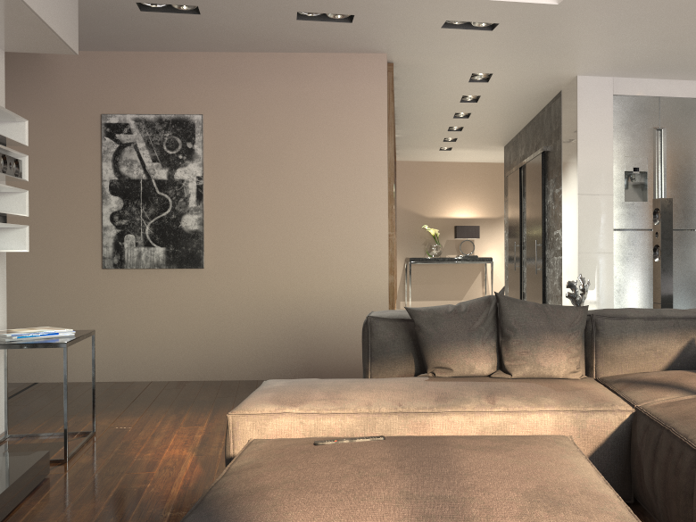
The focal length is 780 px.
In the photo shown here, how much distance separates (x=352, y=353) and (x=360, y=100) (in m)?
1.95

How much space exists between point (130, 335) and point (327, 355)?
150cm

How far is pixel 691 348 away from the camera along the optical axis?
3.52 meters

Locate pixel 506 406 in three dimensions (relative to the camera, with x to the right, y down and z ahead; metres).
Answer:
(0.60, 0.56, 2.95)

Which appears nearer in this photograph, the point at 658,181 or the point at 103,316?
the point at 103,316

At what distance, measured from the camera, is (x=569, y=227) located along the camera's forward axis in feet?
22.8

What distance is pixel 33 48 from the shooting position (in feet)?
14.8

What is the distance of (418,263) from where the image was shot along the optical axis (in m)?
12.8

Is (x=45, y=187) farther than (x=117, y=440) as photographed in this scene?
Yes

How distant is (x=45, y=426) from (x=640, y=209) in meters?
4.91

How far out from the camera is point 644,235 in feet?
21.9

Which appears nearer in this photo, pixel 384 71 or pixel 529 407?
pixel 529 407

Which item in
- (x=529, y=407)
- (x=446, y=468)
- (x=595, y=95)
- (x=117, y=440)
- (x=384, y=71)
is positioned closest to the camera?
(x=446, y=468)

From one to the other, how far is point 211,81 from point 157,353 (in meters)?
2.11

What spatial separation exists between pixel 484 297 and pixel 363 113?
9.26 ft

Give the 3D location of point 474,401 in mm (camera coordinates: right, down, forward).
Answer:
(486, 544, 2998)

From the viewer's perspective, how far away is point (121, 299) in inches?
244

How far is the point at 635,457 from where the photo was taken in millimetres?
2795

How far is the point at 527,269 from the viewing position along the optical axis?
901 centimetres

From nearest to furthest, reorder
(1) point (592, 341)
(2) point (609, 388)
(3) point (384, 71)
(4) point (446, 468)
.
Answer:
(4) point (446, 468) → (2) point (609, 388) → (1) point (592, 341) → (3) point (384, 71)

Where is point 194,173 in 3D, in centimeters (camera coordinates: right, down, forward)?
(-114, -66, 610)

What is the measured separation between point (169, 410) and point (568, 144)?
415cm

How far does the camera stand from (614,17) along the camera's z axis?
4.93 m
